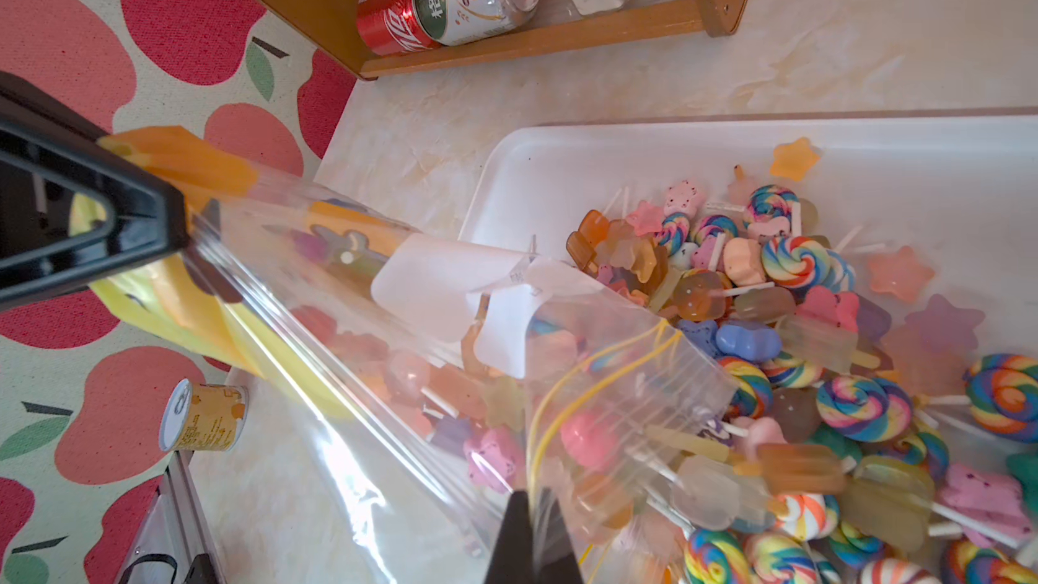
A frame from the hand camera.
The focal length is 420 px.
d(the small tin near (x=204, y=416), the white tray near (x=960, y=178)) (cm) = 66.0
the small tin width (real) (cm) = 9.4
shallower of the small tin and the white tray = white tray
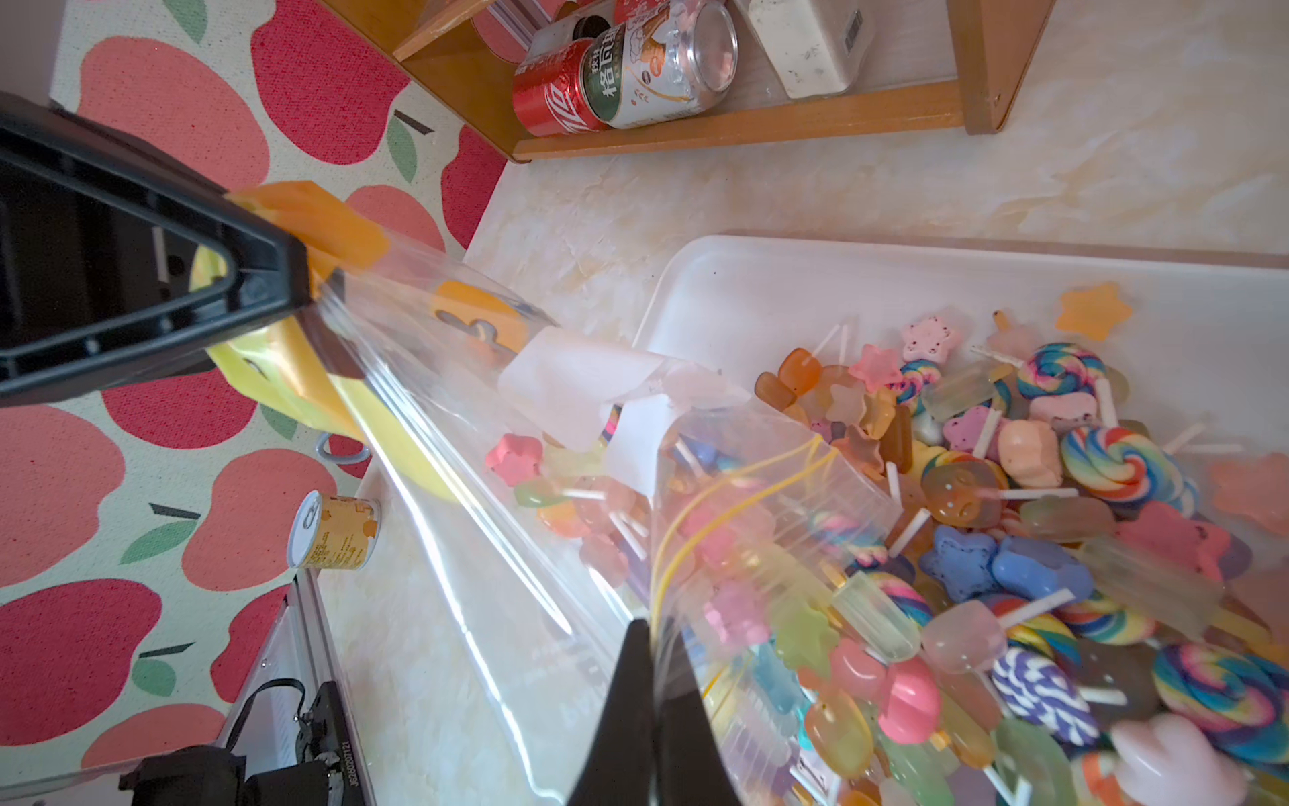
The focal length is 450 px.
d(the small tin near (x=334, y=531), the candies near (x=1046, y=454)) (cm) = 57.7
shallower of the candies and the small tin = candies
